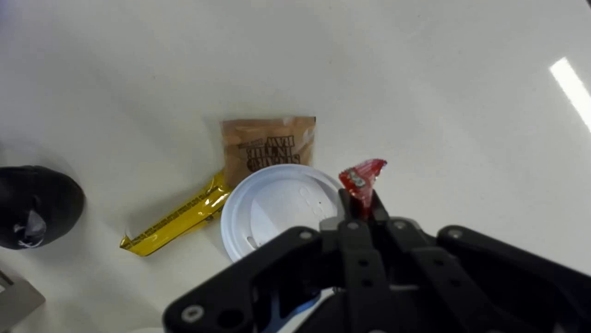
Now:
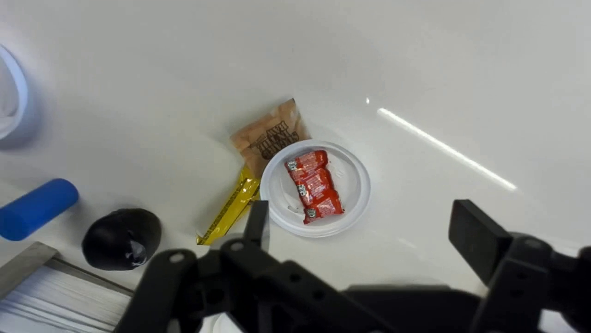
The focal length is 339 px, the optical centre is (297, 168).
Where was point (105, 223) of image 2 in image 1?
[8, 175]
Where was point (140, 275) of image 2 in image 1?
[28, 261]
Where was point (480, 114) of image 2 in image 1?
[508, 213]
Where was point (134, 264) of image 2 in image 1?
[20, 244]
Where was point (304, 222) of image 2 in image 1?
hidden
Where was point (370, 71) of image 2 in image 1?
[408, 118]
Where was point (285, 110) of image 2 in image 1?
[300, 125]
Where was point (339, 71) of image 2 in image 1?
[374, 105]
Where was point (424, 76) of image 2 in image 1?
[464, 147]
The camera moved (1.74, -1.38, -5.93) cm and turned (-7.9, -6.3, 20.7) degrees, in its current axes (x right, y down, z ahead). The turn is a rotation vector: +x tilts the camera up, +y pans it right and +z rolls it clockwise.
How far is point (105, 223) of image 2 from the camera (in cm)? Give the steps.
Match in image 1: (8, 175)
Lens distortion: small
Without the rotation = (8, 175) rotated by (7.9, 6.3, -20.7) degrees = (80, 217)
Shift in x = 80 - 105 = -25 px
Pixels from centre = 80 - 297 = -217 px
Depth = (focal length × move right - pixels from centre × move ahead) / shift = (339 × 1.74 - (-217) × (-5.93)) / (-25) = (589.86 - 1286.81) / (-25) = -696.95 / (-25) = 27.9 cm
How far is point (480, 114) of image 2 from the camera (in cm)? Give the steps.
Match in image 1: (508, 213)
Lens distortion: small
Without the rotation = (508, 213) rotated by (7.9, 6.3, -20.7) degrees = (559, 78)
Shift in x = 559 - 480 = 79 px
Pixels from centre = 559 - 297 = 262 px
Depth = (focal length × move right - pixels from centre × move ahead) / shift = (339 × 1.74 - 262 × (-5.93)) / 79 = (589.86 - (-1553.66)) / 79 = 2143.52 / 79 = 27.1 cm
